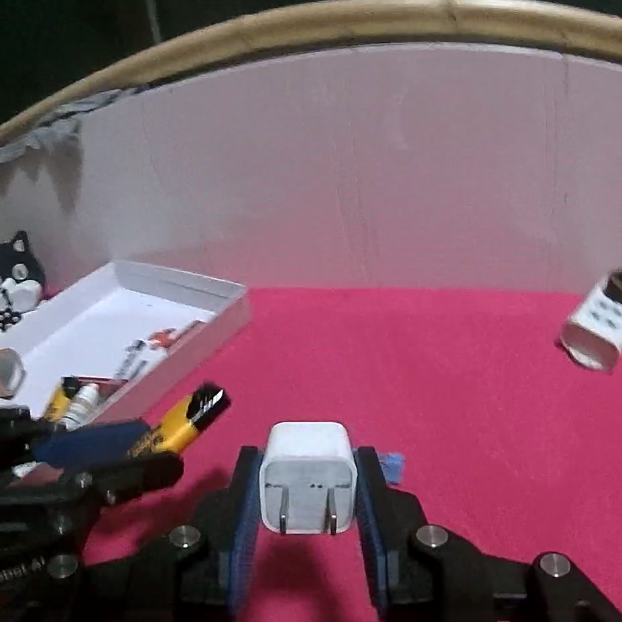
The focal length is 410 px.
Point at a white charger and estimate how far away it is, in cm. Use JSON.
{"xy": [306, 476], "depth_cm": 10.4}
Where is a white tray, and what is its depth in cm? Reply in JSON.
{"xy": [177, 285], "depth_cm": 45.5}
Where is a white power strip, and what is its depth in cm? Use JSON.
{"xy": [600, 326], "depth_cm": 27.8}
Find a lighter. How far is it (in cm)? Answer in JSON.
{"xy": [184, 423], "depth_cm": 18.1}
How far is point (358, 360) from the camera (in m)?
0.341
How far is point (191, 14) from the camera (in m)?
0.430
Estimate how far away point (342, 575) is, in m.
0.197
